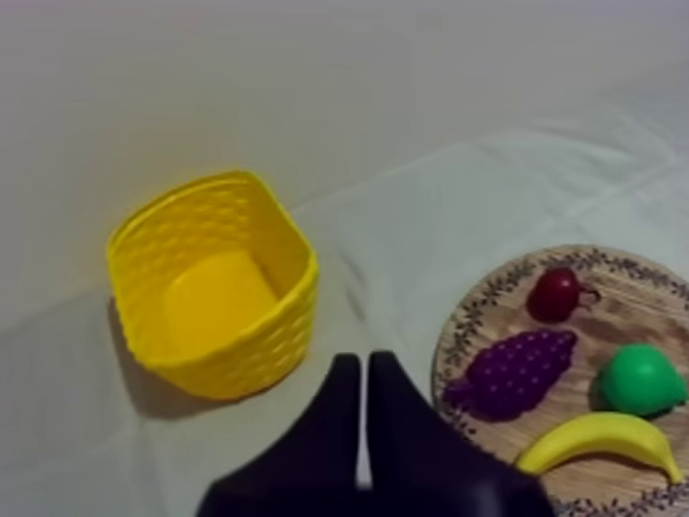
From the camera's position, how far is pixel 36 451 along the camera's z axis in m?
0.504

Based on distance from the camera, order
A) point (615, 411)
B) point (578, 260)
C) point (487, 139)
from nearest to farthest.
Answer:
point (615, 411), point (578, 260), point (487, 139)

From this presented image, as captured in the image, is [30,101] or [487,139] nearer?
[30,101]

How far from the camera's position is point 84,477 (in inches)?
18.87

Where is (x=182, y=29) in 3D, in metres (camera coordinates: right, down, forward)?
(-0.173, -0.244, 0.512)

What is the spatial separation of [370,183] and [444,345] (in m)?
0.281

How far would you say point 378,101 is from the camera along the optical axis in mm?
661

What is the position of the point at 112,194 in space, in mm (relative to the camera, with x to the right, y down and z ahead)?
(-279, -77, 594)

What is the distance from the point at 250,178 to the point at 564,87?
52.1 centimetres

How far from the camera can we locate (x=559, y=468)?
0.417 metres

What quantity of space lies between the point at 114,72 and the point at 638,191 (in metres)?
0.666

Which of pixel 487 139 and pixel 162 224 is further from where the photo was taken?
pixel 487 139

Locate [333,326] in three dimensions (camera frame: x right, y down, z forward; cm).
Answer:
(-1.2, 7.3, 56.9)

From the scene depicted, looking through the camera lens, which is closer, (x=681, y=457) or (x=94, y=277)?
(x=681, y=457)

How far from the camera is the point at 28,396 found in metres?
0.558

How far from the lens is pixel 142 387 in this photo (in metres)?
0.549

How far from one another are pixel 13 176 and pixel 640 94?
37.63 inches

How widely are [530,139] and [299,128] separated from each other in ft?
1.129

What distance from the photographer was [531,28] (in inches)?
26.59

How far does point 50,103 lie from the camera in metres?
0.497

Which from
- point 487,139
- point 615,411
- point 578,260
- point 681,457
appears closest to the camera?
point 681,457

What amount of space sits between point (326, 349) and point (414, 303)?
0.354 feet

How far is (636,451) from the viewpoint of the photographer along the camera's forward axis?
392mm
